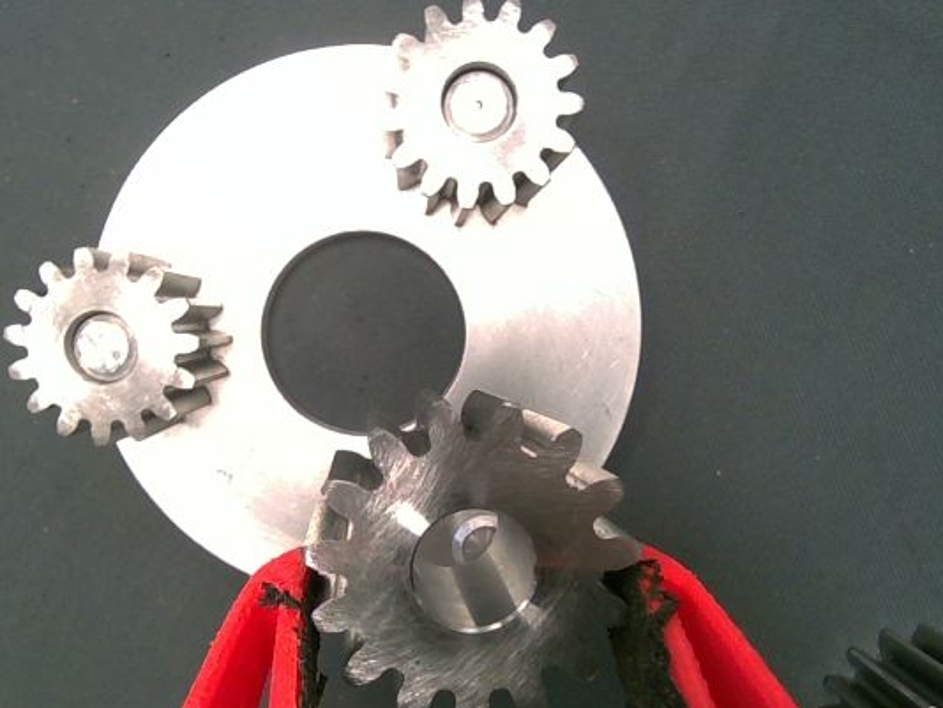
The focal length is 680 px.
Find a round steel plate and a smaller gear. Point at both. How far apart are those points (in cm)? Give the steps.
Round steel plate: pixel (537, 306), depth ≈ 16.7 cm
Smaller gear: pixel (467, 576), depth ≈ 8.2 cm
Offset across the image ≈ 4.9 cm
Depth offset = 16.7 - 8.2 = 8.5 cm
Straight-line distance = √(offset across the image² + depth offset²) = √(4.9² + 8.5²) = 9.8 cm
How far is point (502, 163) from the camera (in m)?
0.138
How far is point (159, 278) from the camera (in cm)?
13.9
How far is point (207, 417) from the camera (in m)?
0.167
